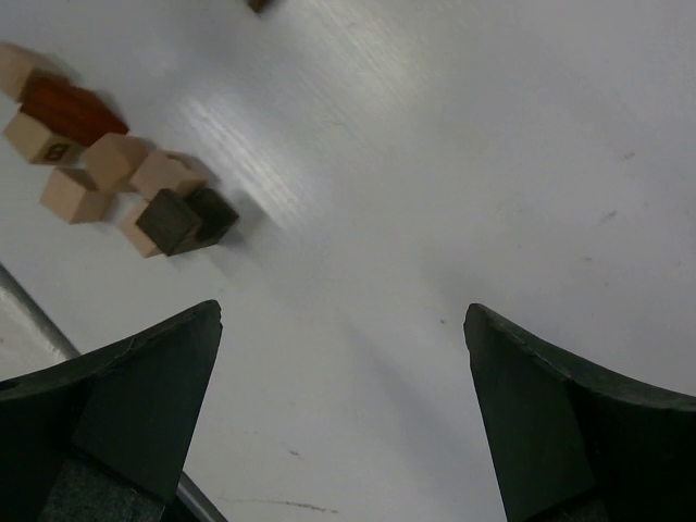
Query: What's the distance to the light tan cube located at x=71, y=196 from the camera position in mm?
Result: 295 millimeters.
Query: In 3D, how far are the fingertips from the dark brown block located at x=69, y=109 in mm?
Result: 265 millimeters.
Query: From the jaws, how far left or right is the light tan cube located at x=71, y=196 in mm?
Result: 195 millimeters left.
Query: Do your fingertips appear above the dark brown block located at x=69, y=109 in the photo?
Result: No.
